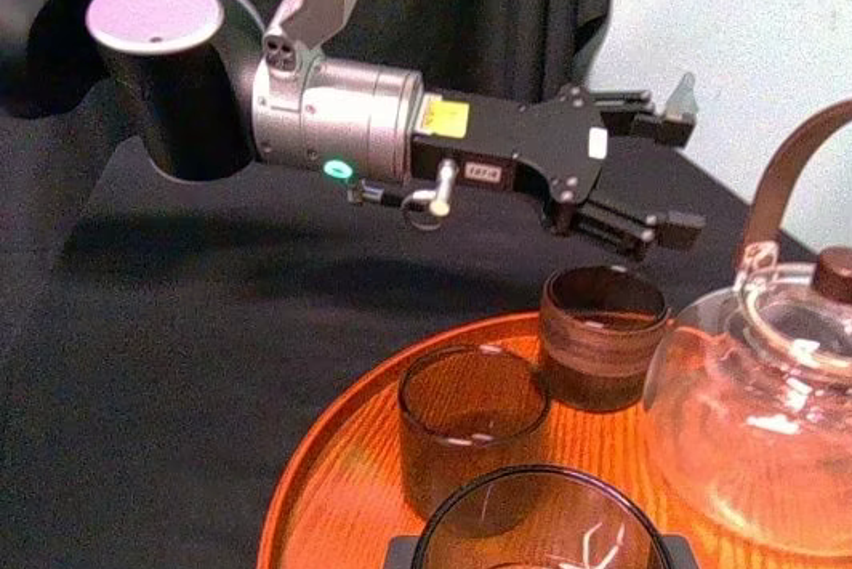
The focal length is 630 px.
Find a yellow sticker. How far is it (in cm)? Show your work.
Location: (444, 117)
Edge pixels: (422, 113), (466, 122)
Span in the image = √((466 - 422)² + (122 - 113)²) = 45 px
Physical span ≈ 2.2 cm
Distance from the camera = focal length · physical span / span in the image = 630 · 2.2 / 45 = 30.8 cm
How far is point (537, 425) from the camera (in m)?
0.26
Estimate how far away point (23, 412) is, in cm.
32.8
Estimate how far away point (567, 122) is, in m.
0.33
